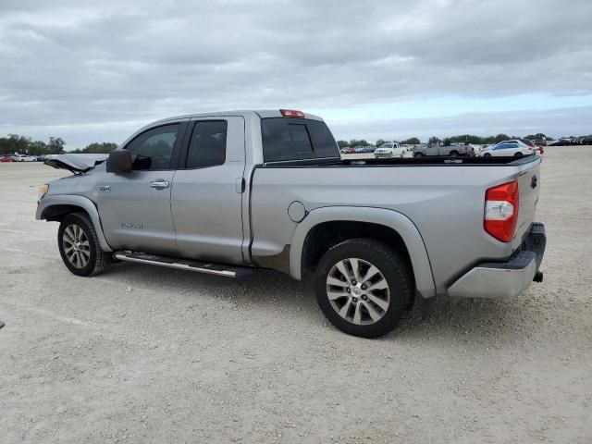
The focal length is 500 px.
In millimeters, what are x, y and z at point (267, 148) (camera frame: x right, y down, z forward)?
(-271, -706, 4797)

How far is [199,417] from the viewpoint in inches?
119

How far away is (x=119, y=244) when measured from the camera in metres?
5.69

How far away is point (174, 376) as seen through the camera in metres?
3.56

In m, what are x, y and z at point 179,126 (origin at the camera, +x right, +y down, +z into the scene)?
(-1.22, -1.00, 5.25)

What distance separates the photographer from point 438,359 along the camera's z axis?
3.76 metres

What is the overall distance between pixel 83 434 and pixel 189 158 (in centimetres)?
290

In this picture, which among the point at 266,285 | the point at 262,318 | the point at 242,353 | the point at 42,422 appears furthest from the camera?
the point at 266,285

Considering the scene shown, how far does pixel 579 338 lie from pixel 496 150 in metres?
36.1

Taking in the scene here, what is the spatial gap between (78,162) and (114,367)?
3365 millimetres

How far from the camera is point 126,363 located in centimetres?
377

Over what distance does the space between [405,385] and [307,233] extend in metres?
1.46

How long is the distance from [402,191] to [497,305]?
1805 mm

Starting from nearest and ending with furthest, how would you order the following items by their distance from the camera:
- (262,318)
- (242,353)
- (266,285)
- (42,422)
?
1. (42,422)
2. (242,353)
3. (262,318)
4. (266,285)

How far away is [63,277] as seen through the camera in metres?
6.17

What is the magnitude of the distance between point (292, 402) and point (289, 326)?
50.1 inches

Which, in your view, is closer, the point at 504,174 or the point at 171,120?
the point at 504,174

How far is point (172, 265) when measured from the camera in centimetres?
509

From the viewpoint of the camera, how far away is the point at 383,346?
3986mm

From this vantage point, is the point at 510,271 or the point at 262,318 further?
the point at 262,318

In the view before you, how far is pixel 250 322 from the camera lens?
15.0 ft

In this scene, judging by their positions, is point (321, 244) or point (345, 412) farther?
point (321, 244)

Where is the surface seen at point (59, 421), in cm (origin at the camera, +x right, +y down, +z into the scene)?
(-143, 120, 302)
